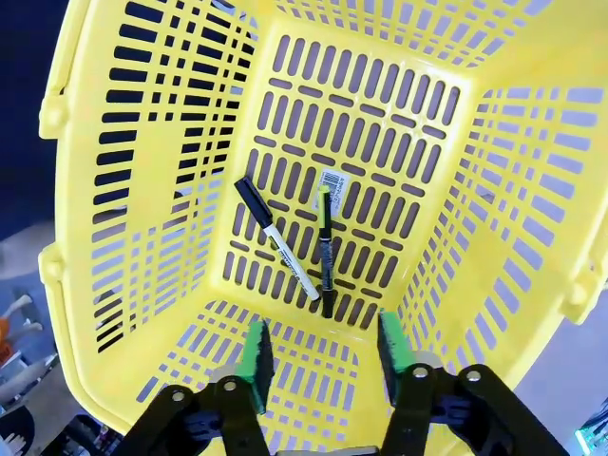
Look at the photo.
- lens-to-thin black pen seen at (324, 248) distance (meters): 0.304
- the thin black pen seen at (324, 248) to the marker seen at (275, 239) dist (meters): 0.047
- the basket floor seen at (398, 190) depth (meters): 0.291
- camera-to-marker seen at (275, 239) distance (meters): 0.318
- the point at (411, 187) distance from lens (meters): 0.288
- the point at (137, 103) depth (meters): 0.172
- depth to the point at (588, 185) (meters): 0.108
